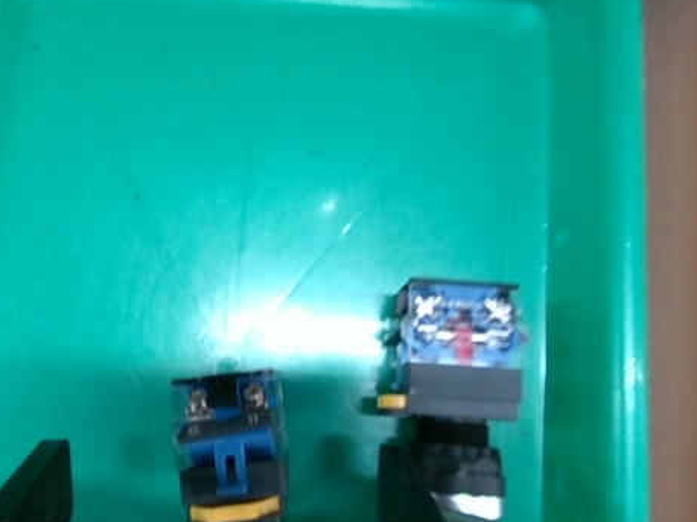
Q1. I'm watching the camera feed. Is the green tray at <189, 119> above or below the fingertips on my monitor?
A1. Above.

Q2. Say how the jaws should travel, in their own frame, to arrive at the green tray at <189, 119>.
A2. 1.8 centimetres to the left, 10.1 centimetres up, 6.7 centimetres forward.

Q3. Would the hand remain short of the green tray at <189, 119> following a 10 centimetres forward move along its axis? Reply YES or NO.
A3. NO.

